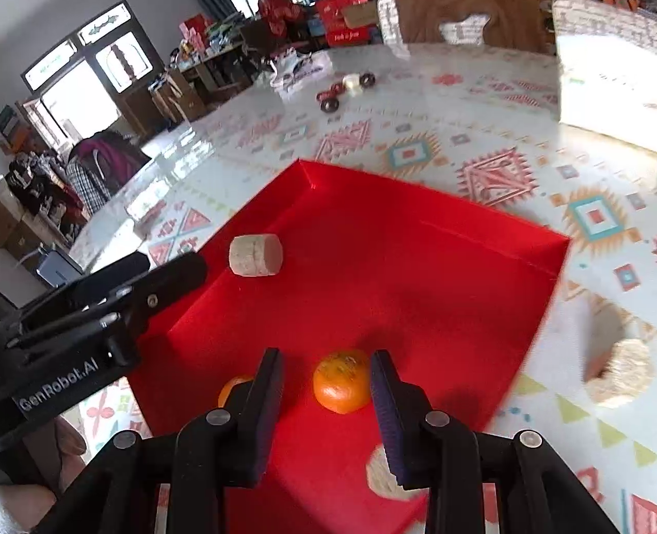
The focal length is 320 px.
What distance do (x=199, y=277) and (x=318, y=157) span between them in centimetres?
24.1

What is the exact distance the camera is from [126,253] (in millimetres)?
361

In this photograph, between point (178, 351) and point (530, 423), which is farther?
point (178, 351)

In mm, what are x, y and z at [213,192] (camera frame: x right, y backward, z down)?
(-146, -381, -97)

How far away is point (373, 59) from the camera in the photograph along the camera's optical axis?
55.4cm

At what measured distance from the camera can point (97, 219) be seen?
550 millimetres

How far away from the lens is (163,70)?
378.1cm

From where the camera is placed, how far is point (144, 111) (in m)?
3.831

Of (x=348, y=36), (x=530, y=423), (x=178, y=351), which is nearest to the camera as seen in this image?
(x=530, y=423)

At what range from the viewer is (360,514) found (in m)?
0.120

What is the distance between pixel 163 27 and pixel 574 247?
5.734 meters

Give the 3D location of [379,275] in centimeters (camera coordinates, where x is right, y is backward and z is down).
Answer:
(3.3, -20.8, 0.5)

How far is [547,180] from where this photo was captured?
8.33 inches

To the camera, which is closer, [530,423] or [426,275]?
[530,423]

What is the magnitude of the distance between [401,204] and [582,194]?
156 millimetres

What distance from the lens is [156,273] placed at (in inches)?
4.85

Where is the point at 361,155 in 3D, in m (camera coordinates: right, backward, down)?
(0.034, -0.315, -0.116)

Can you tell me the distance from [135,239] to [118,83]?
5027mm

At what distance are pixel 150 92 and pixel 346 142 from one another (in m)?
5.010

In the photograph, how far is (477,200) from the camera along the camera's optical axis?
224mm

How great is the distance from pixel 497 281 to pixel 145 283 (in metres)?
0.188

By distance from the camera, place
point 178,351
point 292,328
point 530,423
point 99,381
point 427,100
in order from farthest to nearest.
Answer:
point 427,100 > point 178,351 > point 292,328 > point 530,423 > point 99,381

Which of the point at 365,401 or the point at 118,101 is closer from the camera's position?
the point at 365,401
